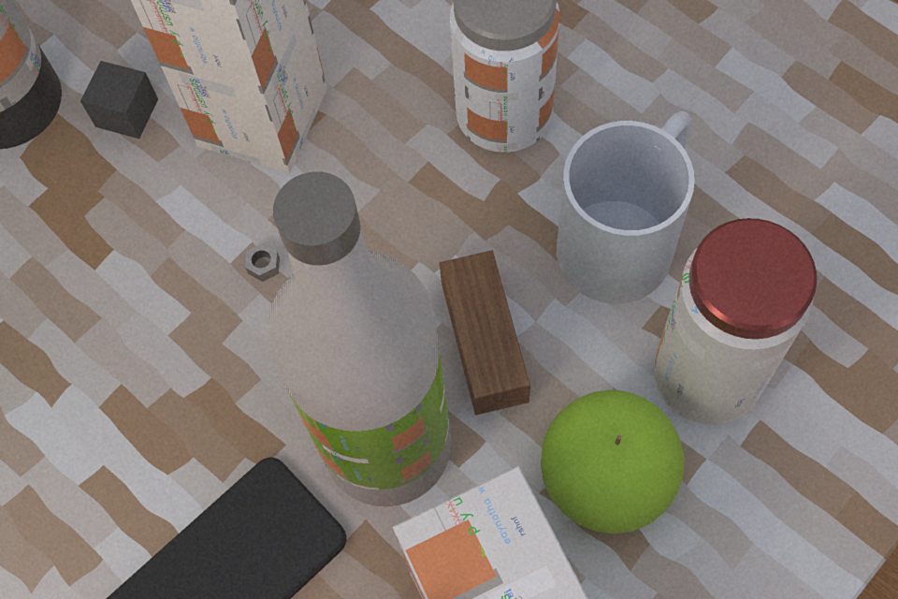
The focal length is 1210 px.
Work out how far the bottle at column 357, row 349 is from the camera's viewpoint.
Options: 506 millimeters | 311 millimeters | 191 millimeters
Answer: 506 millimeters
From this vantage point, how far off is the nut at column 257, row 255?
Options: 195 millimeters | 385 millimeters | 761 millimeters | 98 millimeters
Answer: 761 millimeters
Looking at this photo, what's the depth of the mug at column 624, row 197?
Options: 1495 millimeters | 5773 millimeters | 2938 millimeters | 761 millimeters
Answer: 761 millimeters
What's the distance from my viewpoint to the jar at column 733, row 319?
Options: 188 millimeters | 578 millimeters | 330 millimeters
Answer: 578 millimeters
